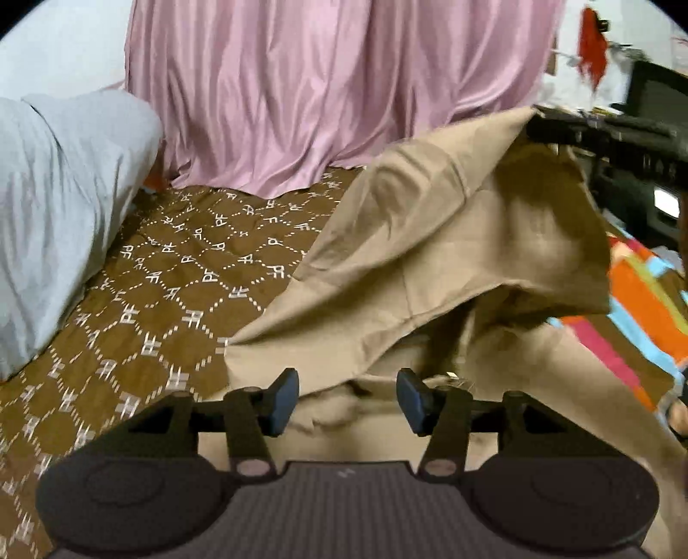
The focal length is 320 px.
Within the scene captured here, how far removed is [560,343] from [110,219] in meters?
0.727

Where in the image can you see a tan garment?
[430,258]

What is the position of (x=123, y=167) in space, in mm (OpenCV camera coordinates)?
(-426, -249, 458)

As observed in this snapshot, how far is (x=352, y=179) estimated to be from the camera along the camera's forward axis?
79.8 centimetres

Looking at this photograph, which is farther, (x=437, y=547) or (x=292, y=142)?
(x=292, y=142)

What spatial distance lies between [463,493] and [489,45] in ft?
4.904

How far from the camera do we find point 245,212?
62.6 cm

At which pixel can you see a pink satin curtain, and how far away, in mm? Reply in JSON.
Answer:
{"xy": [322, 86], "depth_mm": 737}

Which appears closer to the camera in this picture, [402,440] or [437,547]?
[437,547]

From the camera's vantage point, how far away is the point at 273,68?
2.193 feet

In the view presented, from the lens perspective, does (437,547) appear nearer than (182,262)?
Yes

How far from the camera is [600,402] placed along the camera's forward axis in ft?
0.893

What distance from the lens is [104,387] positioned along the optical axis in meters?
0.282

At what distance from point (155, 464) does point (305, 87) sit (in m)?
0.900

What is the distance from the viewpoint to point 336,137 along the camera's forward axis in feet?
2.924

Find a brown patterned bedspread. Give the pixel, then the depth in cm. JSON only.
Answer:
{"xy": [172, 275], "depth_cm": 45.8}

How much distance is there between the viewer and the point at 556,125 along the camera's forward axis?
0.187 meters

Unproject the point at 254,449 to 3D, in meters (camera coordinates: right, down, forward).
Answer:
(-0.021, 0.035, 0.066)

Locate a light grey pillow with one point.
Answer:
(56, 206)

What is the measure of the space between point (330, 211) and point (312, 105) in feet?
1.162

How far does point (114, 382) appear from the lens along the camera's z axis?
29.0 cm
